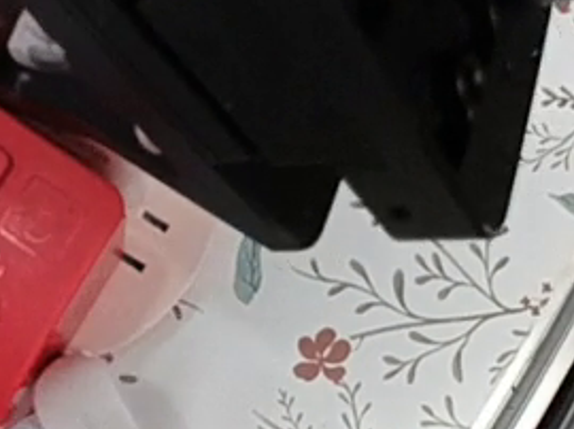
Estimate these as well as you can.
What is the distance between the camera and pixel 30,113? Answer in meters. 0.13 meters
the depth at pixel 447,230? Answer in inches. 3 inches
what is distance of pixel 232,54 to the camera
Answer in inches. 3 inches
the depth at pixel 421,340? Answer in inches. 9 inches
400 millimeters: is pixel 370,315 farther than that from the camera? No
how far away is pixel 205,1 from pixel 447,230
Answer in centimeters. 4 centimeters
